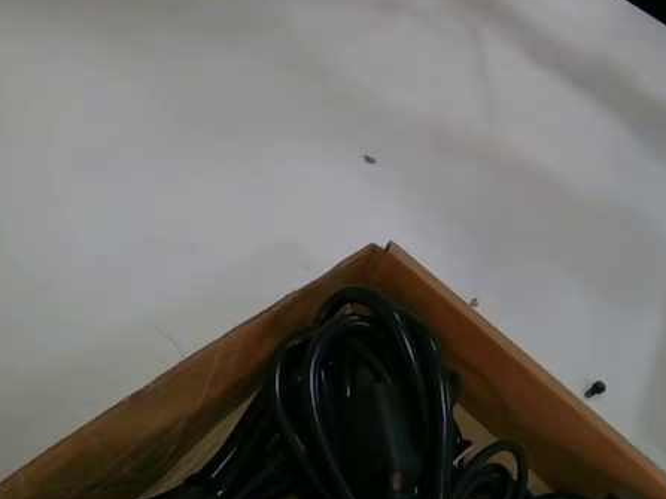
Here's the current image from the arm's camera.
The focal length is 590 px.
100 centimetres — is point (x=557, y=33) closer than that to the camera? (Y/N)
Y.
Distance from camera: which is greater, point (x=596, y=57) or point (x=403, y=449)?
Point (x=596, y=57).
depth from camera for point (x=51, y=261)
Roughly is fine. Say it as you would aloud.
Twenty-seven centimetres.
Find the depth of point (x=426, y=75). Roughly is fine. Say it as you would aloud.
Forty-six centimetres.
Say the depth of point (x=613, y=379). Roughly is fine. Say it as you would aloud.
Thirty-three centimetres.
